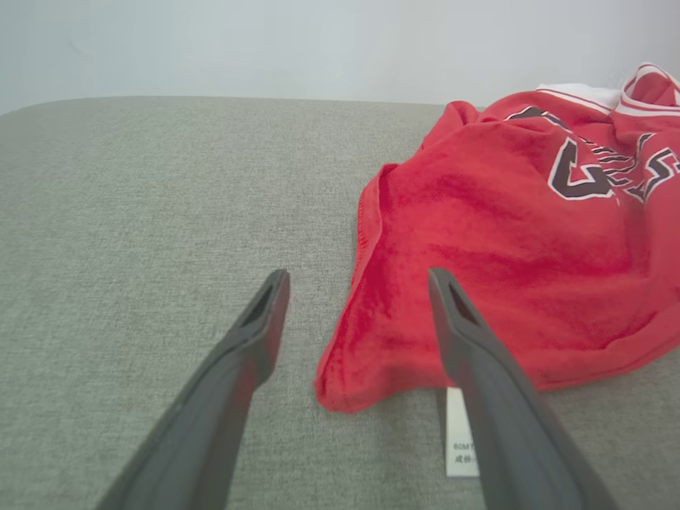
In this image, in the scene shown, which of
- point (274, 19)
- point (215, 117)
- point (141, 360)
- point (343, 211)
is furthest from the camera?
point (274, 19)

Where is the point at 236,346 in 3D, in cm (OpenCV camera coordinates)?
(-2.3, 2.1, 7.7)

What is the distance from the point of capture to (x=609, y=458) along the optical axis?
0.422 ft

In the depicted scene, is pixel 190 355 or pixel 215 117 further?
pixel 215 117

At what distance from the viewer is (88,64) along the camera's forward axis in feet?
1.722

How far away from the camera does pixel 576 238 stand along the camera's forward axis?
17.7 centimetres

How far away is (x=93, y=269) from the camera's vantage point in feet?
0.596

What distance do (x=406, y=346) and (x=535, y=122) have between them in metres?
0.166

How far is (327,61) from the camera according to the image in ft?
1.770

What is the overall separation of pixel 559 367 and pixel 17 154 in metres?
0.398

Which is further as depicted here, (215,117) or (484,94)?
(484,94)

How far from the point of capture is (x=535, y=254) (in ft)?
0.577

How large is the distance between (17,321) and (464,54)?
624 mm

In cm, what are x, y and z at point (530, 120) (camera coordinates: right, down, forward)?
(11.8, -8.4, 20.7)

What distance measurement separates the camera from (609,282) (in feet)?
0.555

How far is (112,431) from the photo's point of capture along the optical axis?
0.131 metres

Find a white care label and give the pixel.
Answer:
(460, 433)

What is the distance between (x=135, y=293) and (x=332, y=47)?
49.6cm

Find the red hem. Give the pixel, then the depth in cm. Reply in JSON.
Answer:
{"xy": [355, 368], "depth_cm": 13.8}
